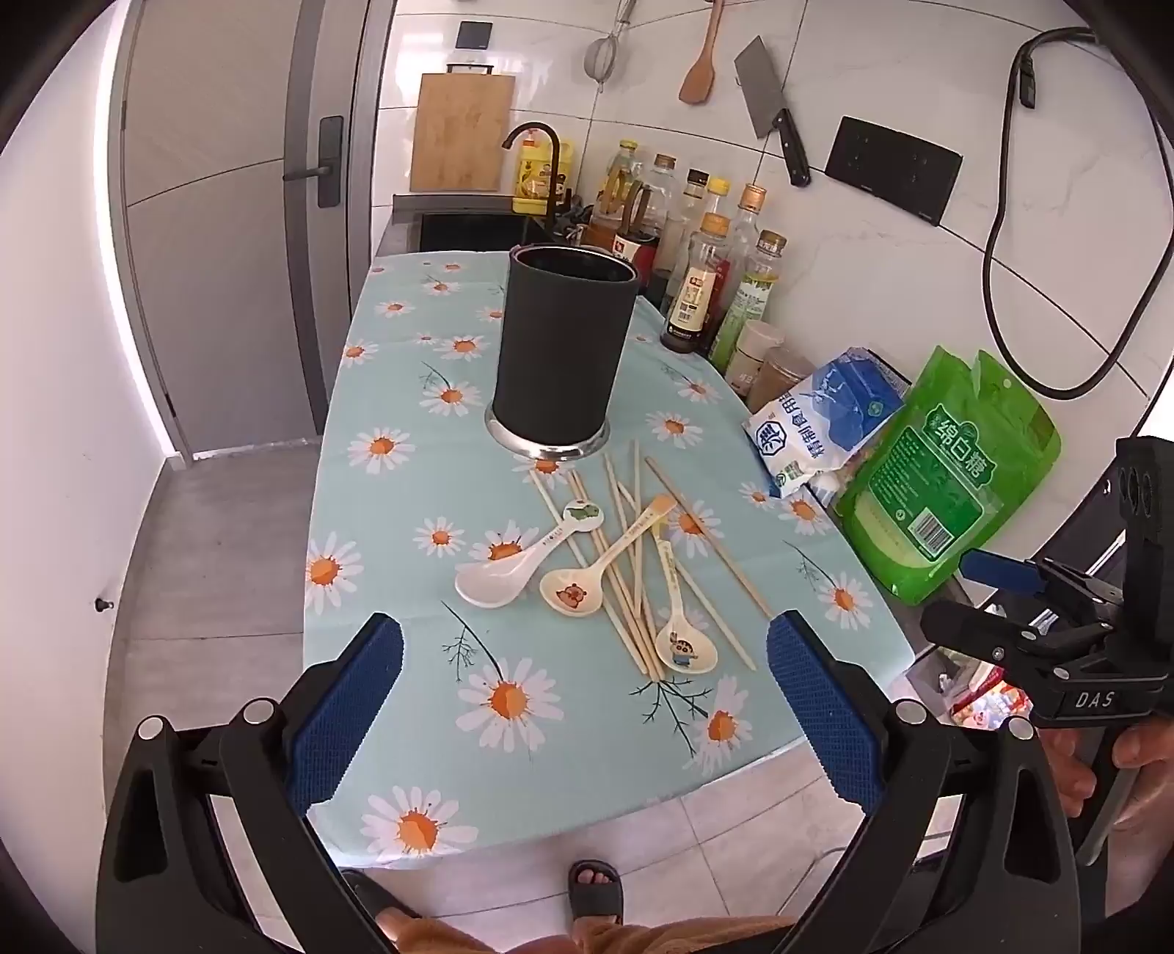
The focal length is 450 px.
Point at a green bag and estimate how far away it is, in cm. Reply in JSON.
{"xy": [972, 442], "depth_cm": 28.8}
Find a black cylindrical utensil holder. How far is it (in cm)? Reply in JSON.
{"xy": [569, 299], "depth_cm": 30.5}
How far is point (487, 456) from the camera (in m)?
0.393
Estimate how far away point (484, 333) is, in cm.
54.8
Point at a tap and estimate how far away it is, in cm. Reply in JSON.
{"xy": [552, 194], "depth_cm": 101.5}
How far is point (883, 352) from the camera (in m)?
0.399
